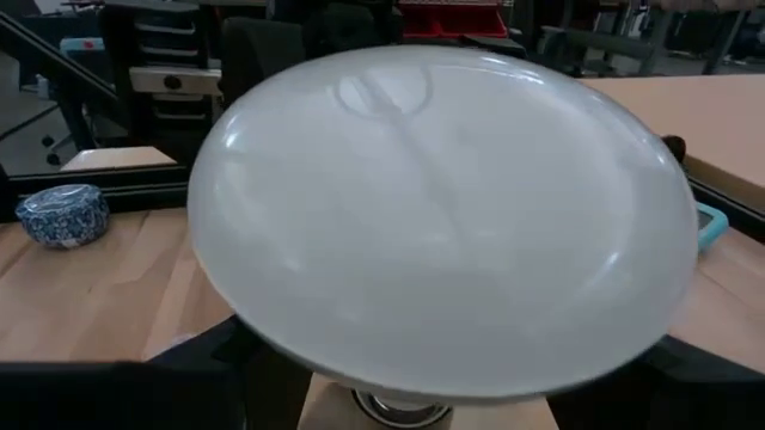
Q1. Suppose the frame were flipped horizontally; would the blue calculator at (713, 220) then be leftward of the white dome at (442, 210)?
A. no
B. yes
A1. B.

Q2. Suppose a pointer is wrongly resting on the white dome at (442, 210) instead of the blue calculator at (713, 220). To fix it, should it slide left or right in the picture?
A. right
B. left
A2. A.

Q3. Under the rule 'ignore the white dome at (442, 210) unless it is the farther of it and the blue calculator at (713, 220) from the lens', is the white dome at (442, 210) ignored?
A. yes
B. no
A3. A.

